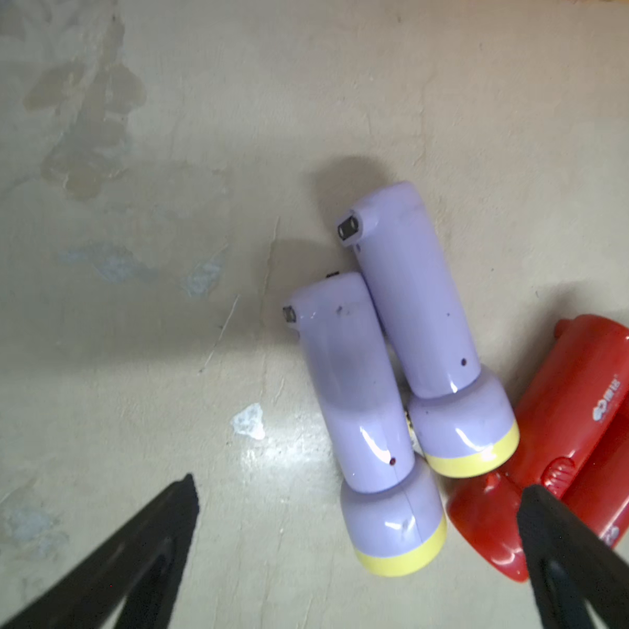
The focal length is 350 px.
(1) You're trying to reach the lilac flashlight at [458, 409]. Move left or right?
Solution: right
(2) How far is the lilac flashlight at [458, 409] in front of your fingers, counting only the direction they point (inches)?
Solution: 2.0 in
